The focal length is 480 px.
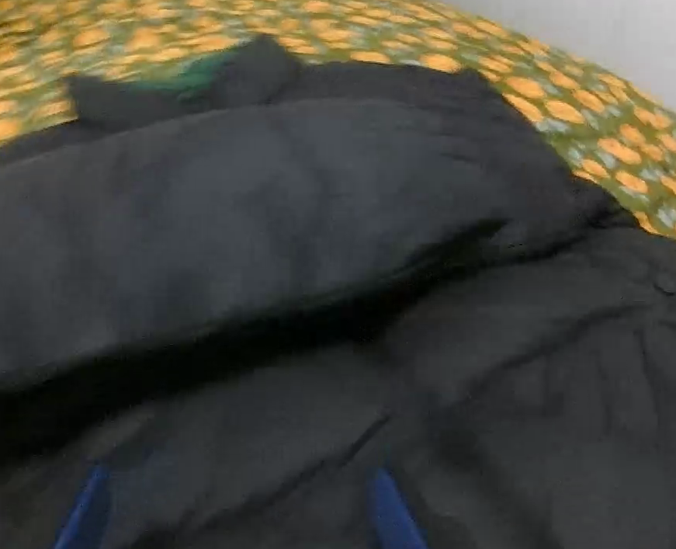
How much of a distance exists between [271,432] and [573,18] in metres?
1.470

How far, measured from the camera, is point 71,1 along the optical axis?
0.807 m

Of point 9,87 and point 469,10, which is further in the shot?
point 469,10

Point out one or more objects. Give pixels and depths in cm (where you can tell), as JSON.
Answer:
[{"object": "dark collar", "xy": [178, 90], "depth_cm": 39.7}, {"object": "puffy black sleeve", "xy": [116, 269]}, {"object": "large black padded jacket", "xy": [514, 393]}]

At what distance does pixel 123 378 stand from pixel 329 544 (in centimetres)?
10.6

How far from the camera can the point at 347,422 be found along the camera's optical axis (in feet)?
0.617

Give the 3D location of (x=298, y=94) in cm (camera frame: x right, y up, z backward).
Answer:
(-2.9, 16.0, -40.2)

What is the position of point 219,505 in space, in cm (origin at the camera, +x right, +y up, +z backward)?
(-4.2, -8.5, -15.7)

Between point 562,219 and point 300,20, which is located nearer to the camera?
point 562,219

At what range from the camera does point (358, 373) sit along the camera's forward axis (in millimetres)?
206

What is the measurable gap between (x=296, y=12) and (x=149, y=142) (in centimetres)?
63.8

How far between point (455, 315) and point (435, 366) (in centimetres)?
2.9

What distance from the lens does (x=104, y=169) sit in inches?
7.09

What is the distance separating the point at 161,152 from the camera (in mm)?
193

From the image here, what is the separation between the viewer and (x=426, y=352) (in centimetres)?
20.7

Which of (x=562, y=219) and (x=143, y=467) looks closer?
(x=143, y=467)

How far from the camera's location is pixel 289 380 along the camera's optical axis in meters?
0.203

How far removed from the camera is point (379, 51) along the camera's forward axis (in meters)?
0.568
